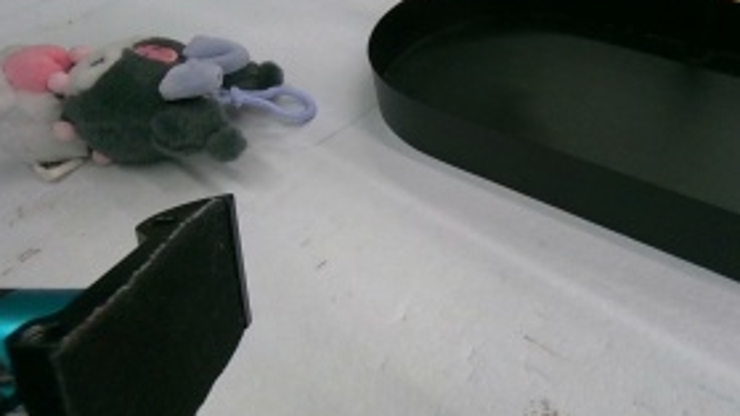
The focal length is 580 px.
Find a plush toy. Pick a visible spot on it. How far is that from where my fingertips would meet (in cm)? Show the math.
Where the fingertips would meet: pixel (501, 226), depth: about 11.2 cm
Plush toy: pixel (3, 94), depth: about 25.1 cm
Ahead = object depth - fingertip depth = 25.1 - 11.2 = 13.9 cm
Right of the fingertips: about -20.7 cm
Down from the fingertips: about -5.0 cm
Straight-line distance = sqrt(ahead^2 + right^2 + down^2) = sqrt(13.9^2 + (-20.7)^2 + (-5.0)^2) = 25.4 cm
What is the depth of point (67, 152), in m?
0.270
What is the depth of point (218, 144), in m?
0.244
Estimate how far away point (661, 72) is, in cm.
30.5
